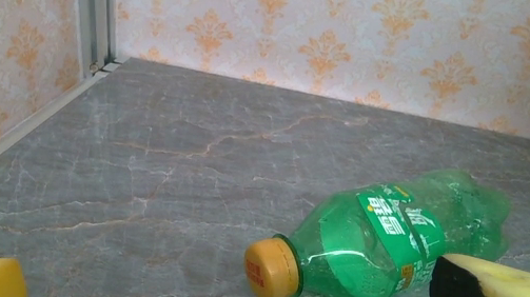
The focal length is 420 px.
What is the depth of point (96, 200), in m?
0.288
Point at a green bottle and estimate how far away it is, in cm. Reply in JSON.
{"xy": [370, 242], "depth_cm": 20.8}
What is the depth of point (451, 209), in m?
0.232
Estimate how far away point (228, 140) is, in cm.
37.2
